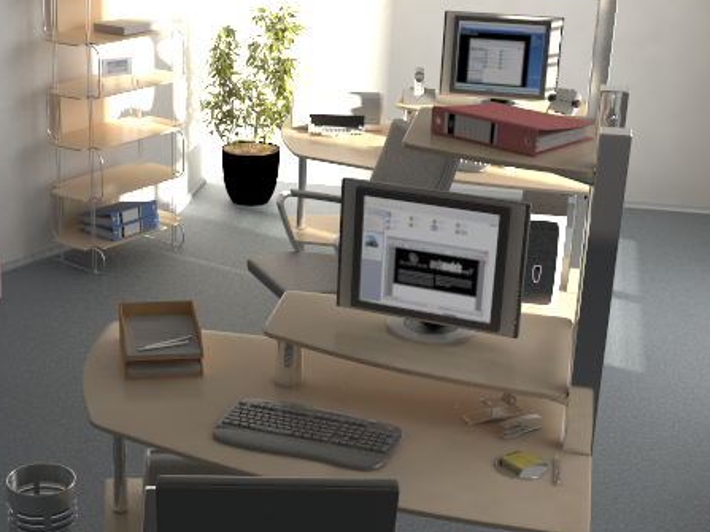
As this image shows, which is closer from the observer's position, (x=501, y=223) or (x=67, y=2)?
(x=501, y=223)

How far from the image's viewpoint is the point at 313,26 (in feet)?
26.8

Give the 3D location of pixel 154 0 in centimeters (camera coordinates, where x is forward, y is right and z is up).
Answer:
(732, -104, 138)

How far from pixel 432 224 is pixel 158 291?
10.1ft

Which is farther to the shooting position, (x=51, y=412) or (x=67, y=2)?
(x=67, y=2)

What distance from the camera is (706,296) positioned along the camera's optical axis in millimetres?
6914

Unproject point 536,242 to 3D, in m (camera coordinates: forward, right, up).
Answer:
(6.18, 0.76, 0.10)

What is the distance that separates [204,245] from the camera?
7.32m

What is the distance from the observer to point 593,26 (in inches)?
313

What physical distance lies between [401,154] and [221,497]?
2925mm

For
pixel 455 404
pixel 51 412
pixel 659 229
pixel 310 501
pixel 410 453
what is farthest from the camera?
pixel 659 229

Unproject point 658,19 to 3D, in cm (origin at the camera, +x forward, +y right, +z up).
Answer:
(789, 161, 131)

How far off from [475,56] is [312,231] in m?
1.09

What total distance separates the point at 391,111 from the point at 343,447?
16.0 feet

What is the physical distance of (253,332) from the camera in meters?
6.23

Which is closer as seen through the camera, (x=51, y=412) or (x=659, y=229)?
(x=51, y=412)

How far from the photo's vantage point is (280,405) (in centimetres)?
380

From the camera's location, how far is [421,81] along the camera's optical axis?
6.62 meters

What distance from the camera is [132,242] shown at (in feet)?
24.0

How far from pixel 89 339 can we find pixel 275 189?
245 centimetres

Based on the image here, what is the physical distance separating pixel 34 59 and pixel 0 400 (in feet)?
6.55

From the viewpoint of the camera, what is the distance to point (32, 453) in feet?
16.6

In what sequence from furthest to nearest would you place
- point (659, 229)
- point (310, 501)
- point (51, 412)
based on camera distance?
point (659, 229)
point (51, 412)
point (310, 501)
